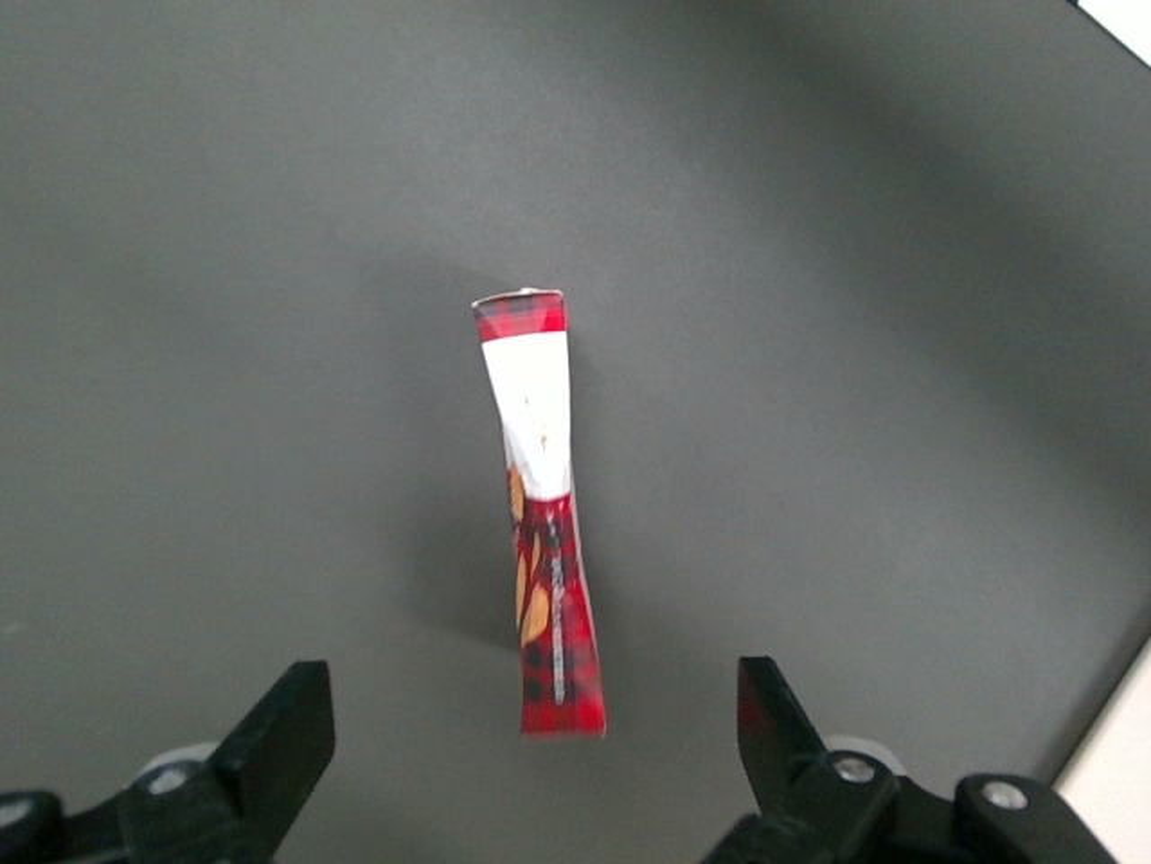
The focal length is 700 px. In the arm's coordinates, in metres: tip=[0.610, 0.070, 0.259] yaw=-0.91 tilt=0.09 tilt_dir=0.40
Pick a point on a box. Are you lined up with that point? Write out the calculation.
Box: at (544, 522)
Where the gripper would land: (544, 529)
Offset right in the picture ≈ 0.000 m
Offset up in the picture ≈ 0.003 m
Picture right, in the arm's axes = (cos(yaw), sin(yaw)) = (cos(-0.91), sin(-0.91)) = (0.614, -0.790)
Picture up, in the arm's axes = (-sin(yaw), cos(yaw)) = (0.790, 0.614)
Move = offset right · picture right + offset up · picture up = 0.000 · (0.614, -0.790) + 0.003 · (0.790, 0.614) = (0.002, 0.002) m
New position = tip + move = (0.610, 0.070) + (0.002, 0.002) = (0.612, 0.072) m
Length of the move = √(0.002² + 0.002²) = 0.003 m
Lined up (within 0.02 m)? 0.003 < 0.02, so yes
